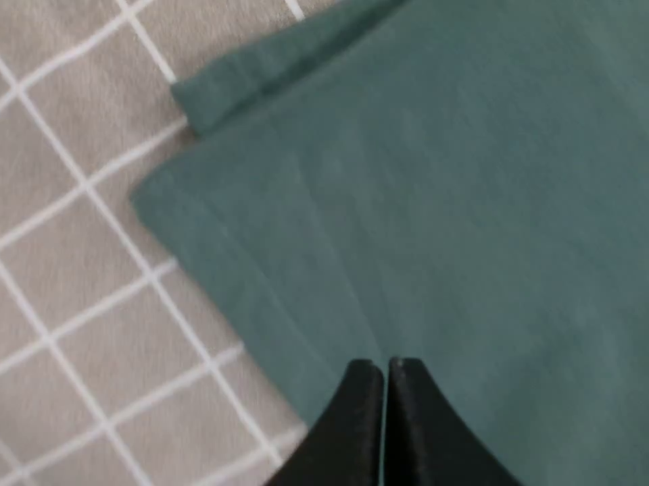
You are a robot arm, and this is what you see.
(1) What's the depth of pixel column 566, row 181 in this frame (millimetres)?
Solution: ~185 mm
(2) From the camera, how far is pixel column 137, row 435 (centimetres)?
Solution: ~24.0 cm
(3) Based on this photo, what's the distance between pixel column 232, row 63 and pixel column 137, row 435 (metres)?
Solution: ~0.144 m
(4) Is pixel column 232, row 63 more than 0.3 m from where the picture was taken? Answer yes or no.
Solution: no
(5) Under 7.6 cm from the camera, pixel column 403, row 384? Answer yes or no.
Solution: no
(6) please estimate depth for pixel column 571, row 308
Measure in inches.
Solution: ~7.7 in
